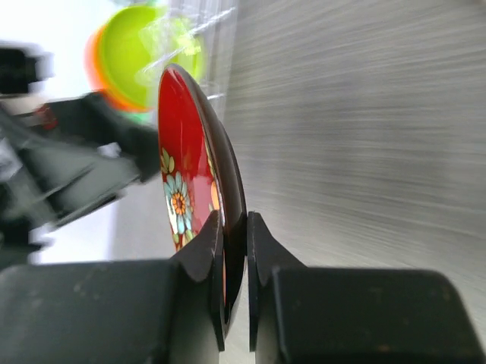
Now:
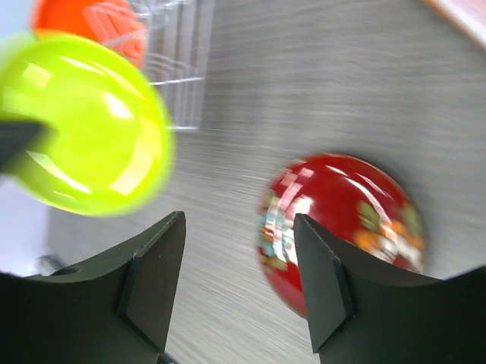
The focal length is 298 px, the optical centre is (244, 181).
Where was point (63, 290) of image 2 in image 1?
on the gripper
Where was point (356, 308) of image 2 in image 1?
on the gripper
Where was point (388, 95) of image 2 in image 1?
[415, 96]
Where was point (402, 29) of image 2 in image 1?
[431, 18]
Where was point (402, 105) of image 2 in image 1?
[432, 105]
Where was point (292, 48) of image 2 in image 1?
[313, 55]
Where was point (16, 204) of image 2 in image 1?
[89, 217]
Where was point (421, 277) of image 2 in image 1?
on the gripper
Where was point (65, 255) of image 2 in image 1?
hidden
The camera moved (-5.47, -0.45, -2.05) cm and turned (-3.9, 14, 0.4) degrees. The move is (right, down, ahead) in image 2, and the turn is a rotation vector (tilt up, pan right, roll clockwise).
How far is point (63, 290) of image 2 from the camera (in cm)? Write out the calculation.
Same point in image 1: it moves with the camera, so can't triangulate
Estimated depth ≈ 4.9 cm
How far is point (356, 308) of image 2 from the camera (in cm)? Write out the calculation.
Same point in image 1: it moves with the camera, so can't triangulate
Estimated depth ≈ 6.8 cm
